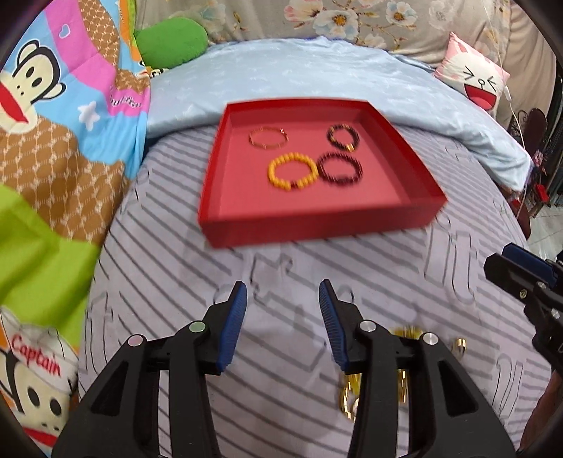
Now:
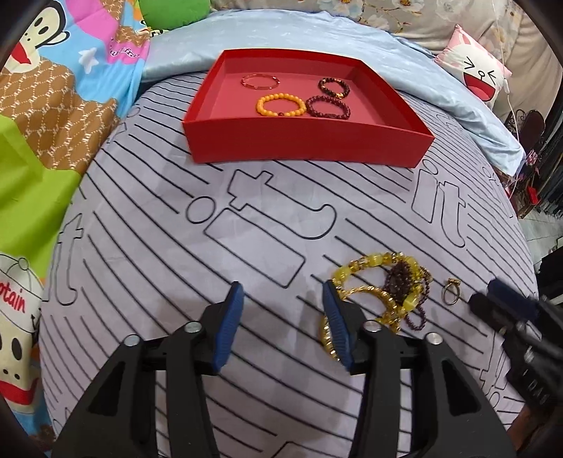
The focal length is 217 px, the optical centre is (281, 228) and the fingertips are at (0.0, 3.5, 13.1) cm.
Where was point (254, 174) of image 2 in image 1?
[274, 260]
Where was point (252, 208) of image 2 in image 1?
[275, 297]
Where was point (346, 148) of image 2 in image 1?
[361, 223]
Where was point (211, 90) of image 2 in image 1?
[220, 159]
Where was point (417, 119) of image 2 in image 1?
[430, 178]
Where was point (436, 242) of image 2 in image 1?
[447, 304]
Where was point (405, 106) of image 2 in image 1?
[417, 161]
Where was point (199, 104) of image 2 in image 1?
[210, 182]
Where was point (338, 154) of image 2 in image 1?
[354, 228]
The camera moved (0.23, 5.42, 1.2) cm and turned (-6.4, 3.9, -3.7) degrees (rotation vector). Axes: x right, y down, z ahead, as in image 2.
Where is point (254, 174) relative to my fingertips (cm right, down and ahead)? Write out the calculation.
Same point in image 1: (274, 260)
Lens distortion: small
Without the rotation = (274, 260) rotated by (6.4, -3.9, 3.7) degrees = (258, 235)
Disparity in y = 235 - 174 = 61 px
Pixels from centre = 235 - 228 = 7 px
Depth = (focal length * move down - pixels from centre * move ahead) / disparity = (217 * 5.42 - 7 * 1.2) / 61 = (1176.14 - 8.4) / 61 = 1167.74 / 61 = 19.1 cm
Right of the camera = (x - centre x) * depth / focal length = (254 - 281) * 19.1 / 217 = -2.4 cm
Down from the camera = (y - centre y) * depth / focal length = (174 - 228) * 19.1 / 217 = -4.8 cm
From the fingertips = (right, down, depth) - fingertips = (-2.4, -4.8, 19.1) - (0.0, 3.5, 13.1) = (-2.4, -8.3, 6.0) cm
Between the fingers? no
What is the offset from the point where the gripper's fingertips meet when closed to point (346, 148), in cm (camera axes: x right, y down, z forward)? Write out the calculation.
Same point in image 1: (361, 223)
Lens distortion: too large to triangulate
Depth by eye: about 18.4 cm
Right of the camera: about 5.9 cm
Down from the camera: about -7.4 cm
From the fingertips = (right, down, depth) - fingertips = (5.9, -7.4, 18.4) - (0.0, 3.5, 13.1) = (5.9, -10.9, 5.3) cm
Between the fingers? no
